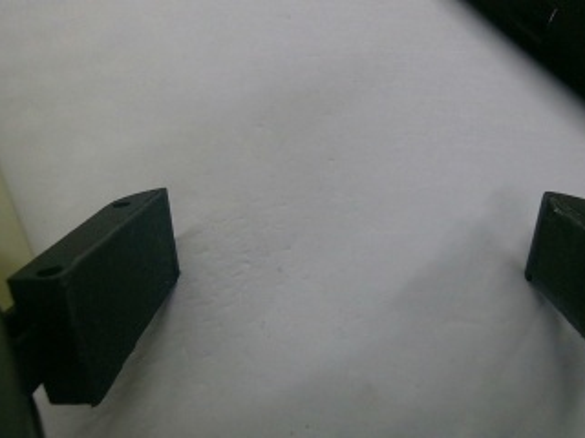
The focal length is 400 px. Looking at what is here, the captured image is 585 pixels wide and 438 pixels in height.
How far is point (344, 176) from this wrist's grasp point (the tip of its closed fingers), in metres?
0.008

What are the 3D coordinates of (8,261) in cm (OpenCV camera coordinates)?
(-5.9, 0.9, 8.8)

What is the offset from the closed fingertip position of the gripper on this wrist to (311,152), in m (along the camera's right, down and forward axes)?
(-0.009, -0.014, 0.007)

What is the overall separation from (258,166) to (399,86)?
5.2 centimetres

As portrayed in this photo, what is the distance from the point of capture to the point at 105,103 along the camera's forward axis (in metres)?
0.125

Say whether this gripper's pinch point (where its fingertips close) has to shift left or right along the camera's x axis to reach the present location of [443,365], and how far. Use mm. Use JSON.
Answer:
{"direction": "right", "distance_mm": 20}

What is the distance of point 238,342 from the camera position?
0.093m

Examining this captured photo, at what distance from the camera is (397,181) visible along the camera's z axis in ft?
0.354

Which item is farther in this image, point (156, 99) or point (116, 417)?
point (156, 99)

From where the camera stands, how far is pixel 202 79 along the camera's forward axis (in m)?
0.127

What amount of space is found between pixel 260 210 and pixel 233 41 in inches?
2.50

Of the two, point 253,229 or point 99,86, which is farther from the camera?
point 99,86

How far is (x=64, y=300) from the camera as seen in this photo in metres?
0.062

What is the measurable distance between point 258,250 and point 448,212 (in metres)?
0.051

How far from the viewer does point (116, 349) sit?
0.240ft

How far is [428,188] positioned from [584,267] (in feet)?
0.145

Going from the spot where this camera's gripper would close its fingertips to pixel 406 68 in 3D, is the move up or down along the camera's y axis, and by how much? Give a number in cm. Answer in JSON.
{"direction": "up", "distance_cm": 4.4}

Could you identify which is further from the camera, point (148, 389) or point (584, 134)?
point (584, 134)

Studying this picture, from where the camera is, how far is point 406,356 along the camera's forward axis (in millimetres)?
88

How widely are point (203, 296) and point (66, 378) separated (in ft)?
0.117

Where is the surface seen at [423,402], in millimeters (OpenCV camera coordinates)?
(29, 40, 84)

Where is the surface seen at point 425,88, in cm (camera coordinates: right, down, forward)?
(4.2, -4.1, 12.1)

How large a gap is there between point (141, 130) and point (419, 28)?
0.097 metres

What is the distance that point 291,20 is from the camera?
136 millimetres

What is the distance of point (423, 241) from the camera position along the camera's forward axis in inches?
3.93
